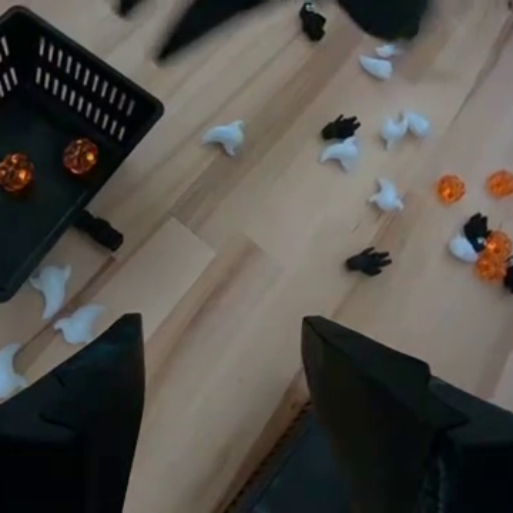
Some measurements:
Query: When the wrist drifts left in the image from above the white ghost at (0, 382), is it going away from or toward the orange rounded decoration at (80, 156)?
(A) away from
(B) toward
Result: A
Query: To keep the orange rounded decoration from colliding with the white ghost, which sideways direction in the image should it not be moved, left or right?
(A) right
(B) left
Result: B
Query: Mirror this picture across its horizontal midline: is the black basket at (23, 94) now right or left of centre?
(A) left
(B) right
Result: A
